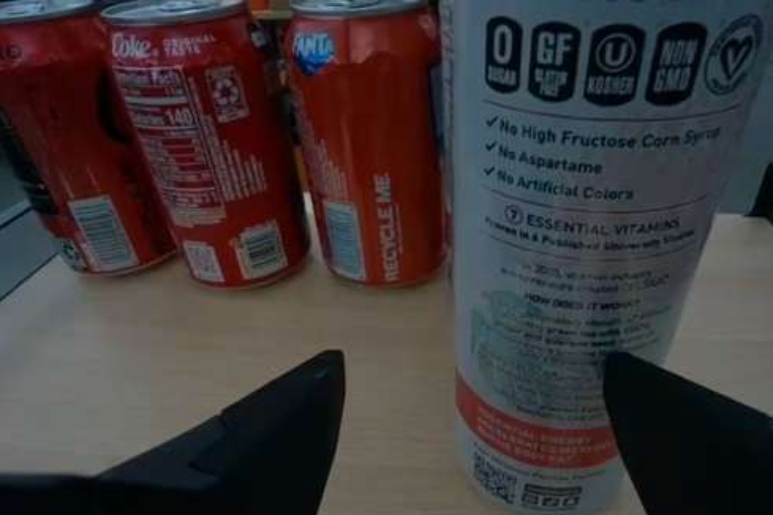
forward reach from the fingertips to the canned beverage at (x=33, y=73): 0.123 meters.
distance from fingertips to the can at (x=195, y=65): 0.161 meters.
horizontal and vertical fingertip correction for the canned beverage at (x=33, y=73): Left: 0.170 meters, then up: 0.067 meters.
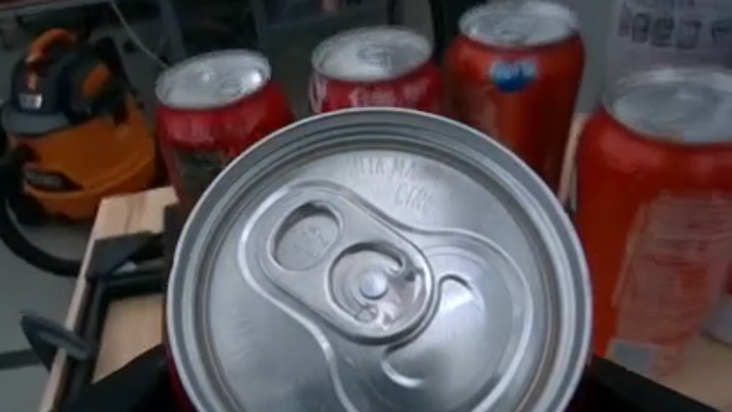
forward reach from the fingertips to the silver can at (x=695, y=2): 0.137 meters.
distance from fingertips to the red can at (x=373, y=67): 0.181 meters.
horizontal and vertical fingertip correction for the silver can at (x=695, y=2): Right: 0.130 meters, then up: 0.075 meters.
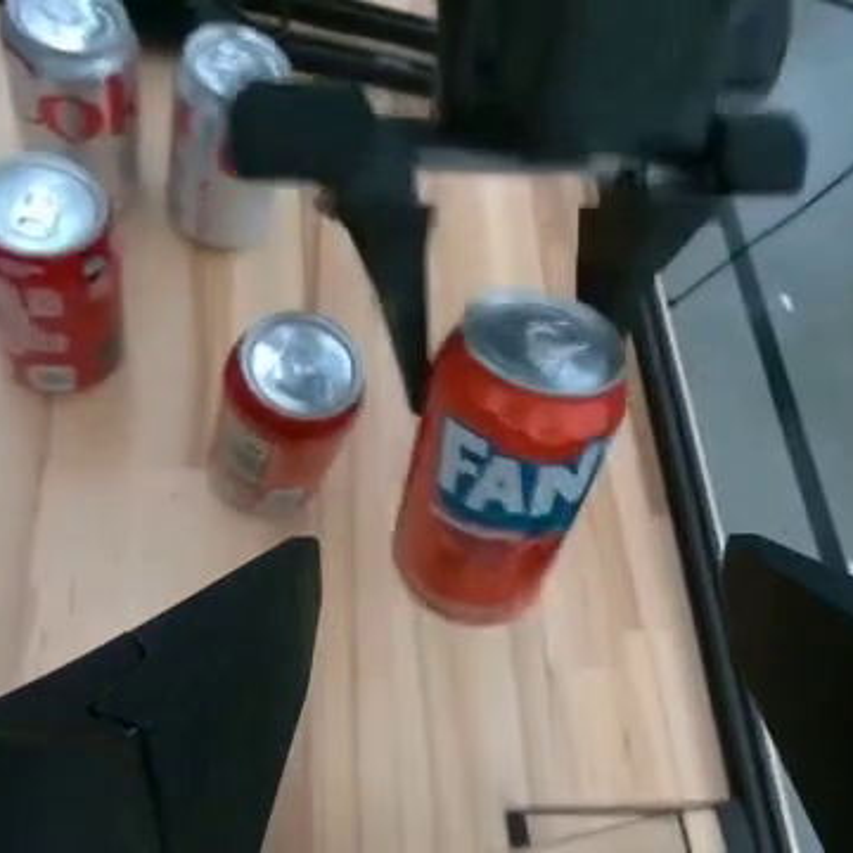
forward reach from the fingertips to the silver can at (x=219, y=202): 0.372 meters.
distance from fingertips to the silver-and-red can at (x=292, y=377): 0.249 meters.
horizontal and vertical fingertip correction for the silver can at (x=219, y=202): Left: 0.152 meters, then up: 0.024 meters.
